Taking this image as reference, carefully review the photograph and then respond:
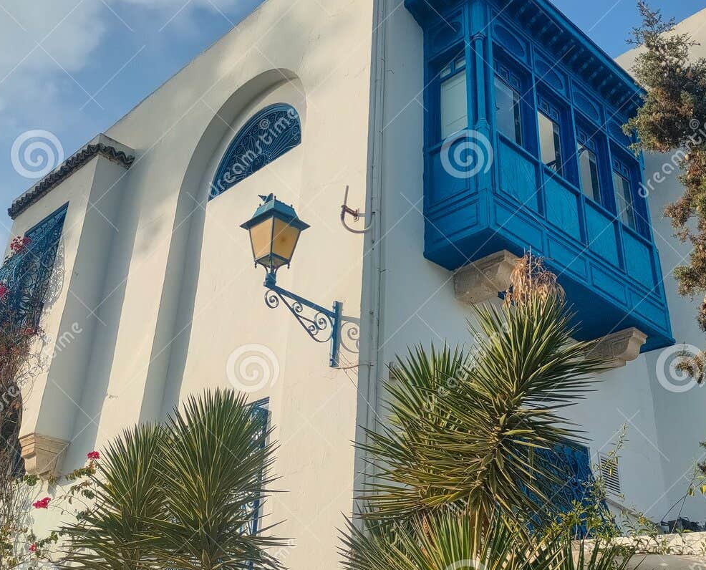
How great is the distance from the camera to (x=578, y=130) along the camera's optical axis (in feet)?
29.3

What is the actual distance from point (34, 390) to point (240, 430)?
206 inches

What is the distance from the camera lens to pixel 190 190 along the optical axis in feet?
32.1

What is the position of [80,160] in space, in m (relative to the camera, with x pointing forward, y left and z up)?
(11.00, 3.81, 1.74)

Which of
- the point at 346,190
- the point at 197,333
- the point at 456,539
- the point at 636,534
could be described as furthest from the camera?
the point at 197,333

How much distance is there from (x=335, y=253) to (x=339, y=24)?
109 inches

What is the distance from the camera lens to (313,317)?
679 cm

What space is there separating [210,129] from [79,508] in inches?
182

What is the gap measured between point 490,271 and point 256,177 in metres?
3.15

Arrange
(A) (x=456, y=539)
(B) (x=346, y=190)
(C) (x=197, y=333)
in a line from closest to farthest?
1. (A) (x=456, y=539)
2. (B) (x=346, y=190)
3. (C) (x=197, y=333)

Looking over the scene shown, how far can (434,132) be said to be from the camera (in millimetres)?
7812

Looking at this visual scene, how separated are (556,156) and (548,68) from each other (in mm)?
982

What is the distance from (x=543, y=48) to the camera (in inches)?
342

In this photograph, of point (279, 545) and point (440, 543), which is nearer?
point (440, 543)

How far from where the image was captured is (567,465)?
206 inches

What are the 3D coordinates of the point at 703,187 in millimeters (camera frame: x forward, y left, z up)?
(4769, -2136, 592)

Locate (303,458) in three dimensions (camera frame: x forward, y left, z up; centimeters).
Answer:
(622, 39, -137)

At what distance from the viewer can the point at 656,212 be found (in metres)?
9.84

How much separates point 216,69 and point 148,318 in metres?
3.32

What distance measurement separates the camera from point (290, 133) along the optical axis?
8.80m

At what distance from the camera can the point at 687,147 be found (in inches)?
200

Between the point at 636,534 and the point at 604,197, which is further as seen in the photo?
the point at 604,197

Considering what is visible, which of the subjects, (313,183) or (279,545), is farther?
(313,183)
